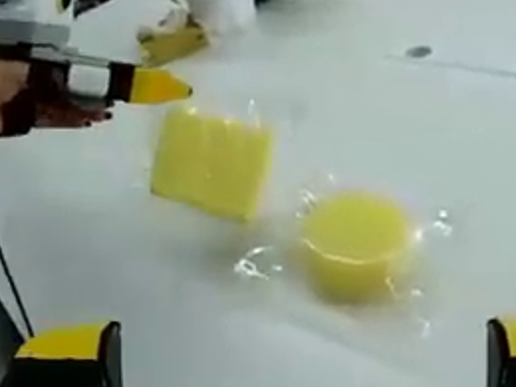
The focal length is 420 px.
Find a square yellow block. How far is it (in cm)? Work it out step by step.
Pixel: (213, 159)
Opposite edges: (158, 150), (266, 177)
Size in pixels = sqrt((266 - 158)**2 + (177 - 150)**2) = 111 px
True size ~ 9.2 cm
Depth = focal length * true size / size in pixels = 420 * 9.2 / 111 = 34.8 cm
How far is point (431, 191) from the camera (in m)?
0.358
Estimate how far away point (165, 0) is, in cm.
135.6
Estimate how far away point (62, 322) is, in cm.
30.5
